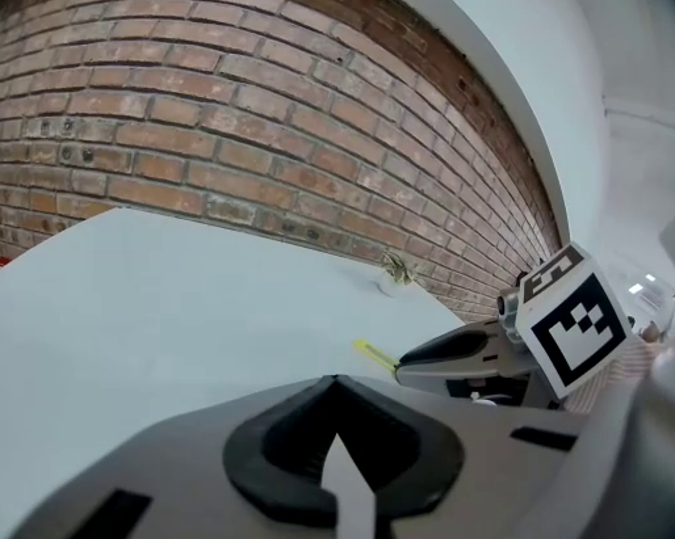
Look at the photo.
<question>How far away does the point at (271, 239) sit from the point where this was shot (meters)?</question>
<answer>0.441m</answer>
<question>In the actual world, the point at (441, 243) is how far from the point at (296, 96) (meters)?</question>
<answer>0.605m</answer>
<question>Please tell me the depth of the point at (296, 321) as seen from the camera. (in meters)</question>
<answer>0.218m</answer>
<question>I'm trying to figure out if the point at (179, 399) or the point at (296, 96) is closer to the camera. Which?</question>
<answer>The point at (179, 399)</answer>
<question>For this image, determine the depth of the point at (441, 243). (in meters)</question>
<answer>0.641m</answer>
